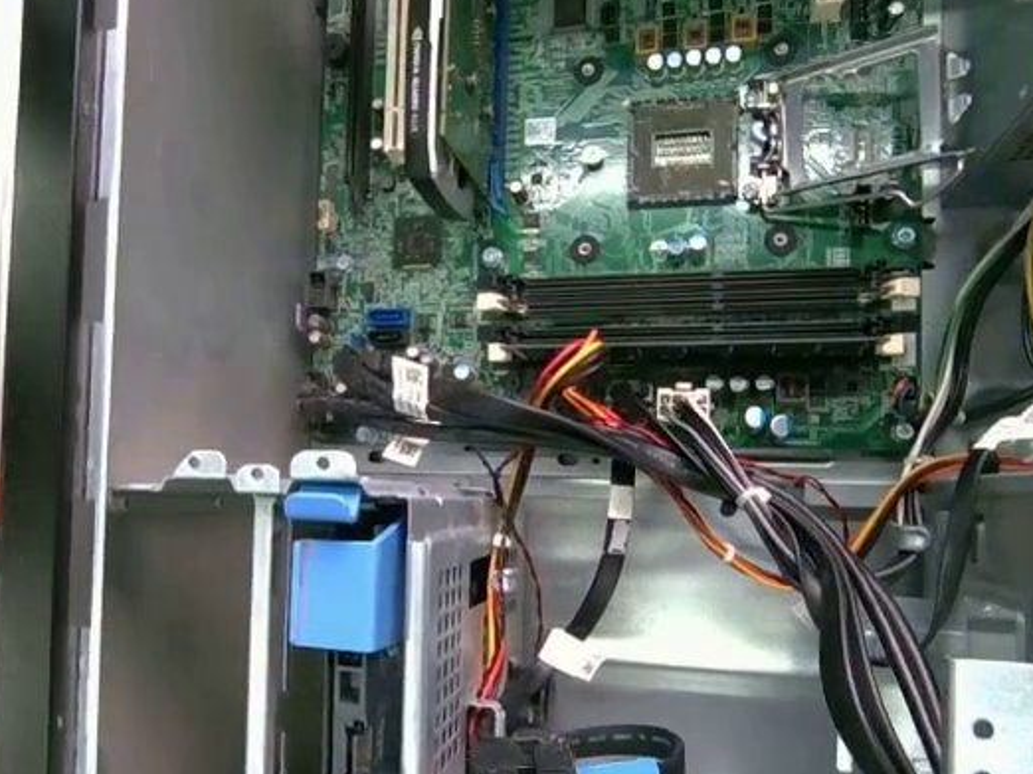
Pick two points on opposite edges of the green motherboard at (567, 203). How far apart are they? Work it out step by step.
Physical size ~ 24.3 cm
Endpoints: (321, 192), (922, 221)
Apparent size = sqrt((922 - 321)**2 + (221 - 192)**2) = 602 px
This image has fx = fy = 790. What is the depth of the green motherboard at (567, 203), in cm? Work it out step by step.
Distance from the camera = focal length * physical size / apparent size = 790 * 24.3 / 602 = 31.9 cm
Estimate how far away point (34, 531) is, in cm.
19.3
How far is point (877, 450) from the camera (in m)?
0.288
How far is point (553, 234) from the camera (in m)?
0.322
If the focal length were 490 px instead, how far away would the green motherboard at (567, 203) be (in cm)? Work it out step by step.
Distance from the camera = focal length * physical size / apparent size = 490 * 24.3 / 602 = 19.8 cm
